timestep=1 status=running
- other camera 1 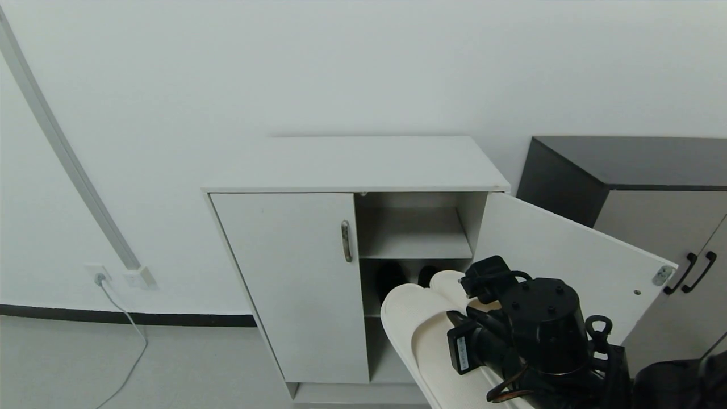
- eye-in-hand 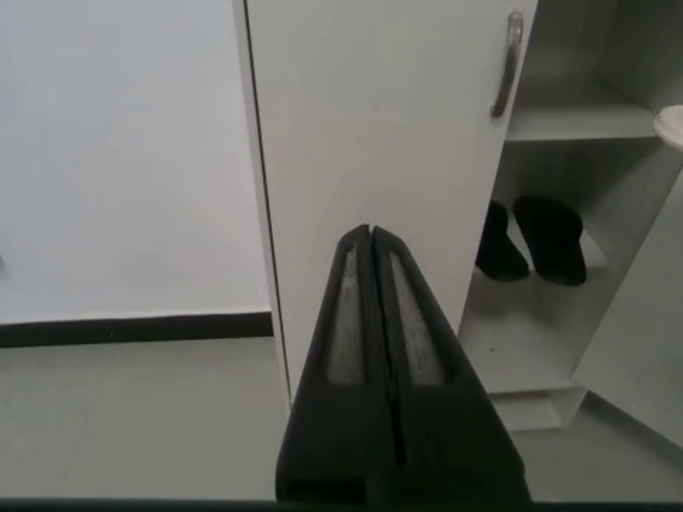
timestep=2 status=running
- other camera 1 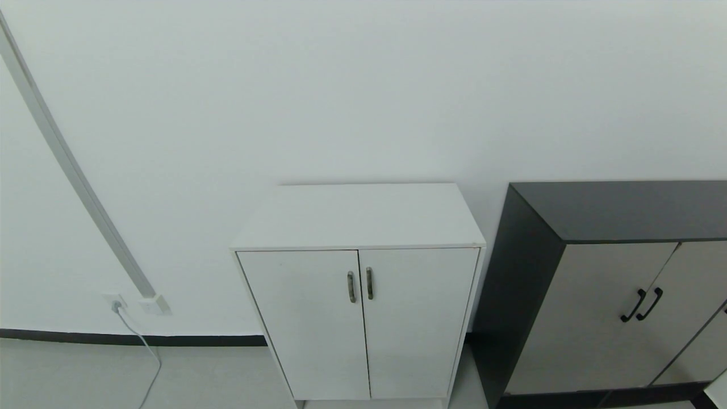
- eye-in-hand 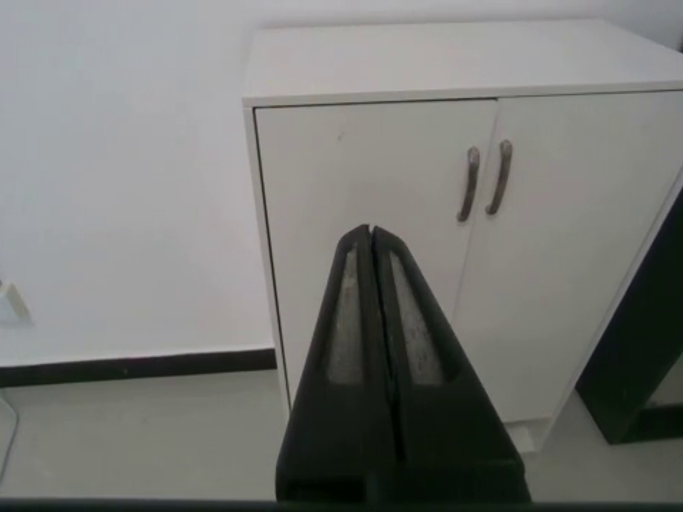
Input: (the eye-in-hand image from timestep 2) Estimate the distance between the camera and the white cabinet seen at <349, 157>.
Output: 18.1 in
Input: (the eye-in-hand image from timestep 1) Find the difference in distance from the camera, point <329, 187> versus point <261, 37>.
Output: 3.5 in
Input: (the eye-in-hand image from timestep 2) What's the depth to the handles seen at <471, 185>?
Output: 18.9 in
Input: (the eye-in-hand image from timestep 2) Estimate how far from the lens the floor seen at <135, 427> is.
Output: 37.2 in
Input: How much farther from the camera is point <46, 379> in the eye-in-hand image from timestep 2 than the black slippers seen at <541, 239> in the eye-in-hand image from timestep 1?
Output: 12.6 in
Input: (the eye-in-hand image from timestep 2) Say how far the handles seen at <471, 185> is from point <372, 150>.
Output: 4.3 in
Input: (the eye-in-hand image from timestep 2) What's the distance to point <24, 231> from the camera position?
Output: 30.7 in
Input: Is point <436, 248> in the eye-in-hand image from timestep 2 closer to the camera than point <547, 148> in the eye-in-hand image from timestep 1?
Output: yes
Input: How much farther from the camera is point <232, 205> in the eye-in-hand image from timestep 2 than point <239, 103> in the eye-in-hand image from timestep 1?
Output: 4.8 in
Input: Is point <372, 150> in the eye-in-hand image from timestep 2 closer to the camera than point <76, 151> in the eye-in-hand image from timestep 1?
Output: yes
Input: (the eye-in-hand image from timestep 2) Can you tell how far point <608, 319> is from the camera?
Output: 26.5 in
